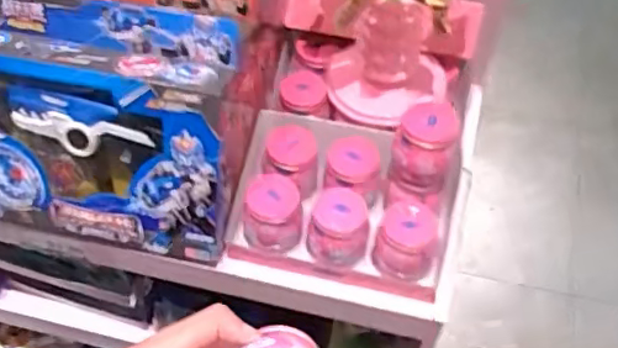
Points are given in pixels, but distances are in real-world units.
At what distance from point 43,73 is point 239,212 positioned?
0.241 metres

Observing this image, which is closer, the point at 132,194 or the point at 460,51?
the point at 132,194

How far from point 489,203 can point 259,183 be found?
1.308m

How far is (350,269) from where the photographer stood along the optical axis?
740 mm

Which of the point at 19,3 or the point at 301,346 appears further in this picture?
the point at 19,3

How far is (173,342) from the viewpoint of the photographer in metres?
0.424

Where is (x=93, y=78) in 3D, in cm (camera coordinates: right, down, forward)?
(-20.2, -8.8, 64.5)

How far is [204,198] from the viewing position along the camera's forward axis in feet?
2.273

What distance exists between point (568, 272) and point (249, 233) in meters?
1.315

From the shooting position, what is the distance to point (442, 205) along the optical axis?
741mm

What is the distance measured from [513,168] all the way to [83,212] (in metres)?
1.482

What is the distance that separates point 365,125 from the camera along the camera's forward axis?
0.787 metres

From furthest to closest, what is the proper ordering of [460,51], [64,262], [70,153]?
1. [64,262]
2. [460,51]
3. [70,153]

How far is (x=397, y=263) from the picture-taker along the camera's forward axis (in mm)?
716

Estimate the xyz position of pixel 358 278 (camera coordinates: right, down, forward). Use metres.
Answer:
(0.051, 0.111, 0.733)

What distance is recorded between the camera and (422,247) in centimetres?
70.6

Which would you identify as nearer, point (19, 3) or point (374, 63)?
point (19, 3)

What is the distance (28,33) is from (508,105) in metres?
1.655

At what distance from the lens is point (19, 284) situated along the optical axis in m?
1.043

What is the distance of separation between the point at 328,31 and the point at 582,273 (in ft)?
4.182

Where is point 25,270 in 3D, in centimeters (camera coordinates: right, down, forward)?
(-38.8, 13.3, 92.6)

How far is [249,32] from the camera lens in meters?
0.740

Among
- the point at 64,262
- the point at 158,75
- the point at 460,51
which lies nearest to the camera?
the point at 158,75
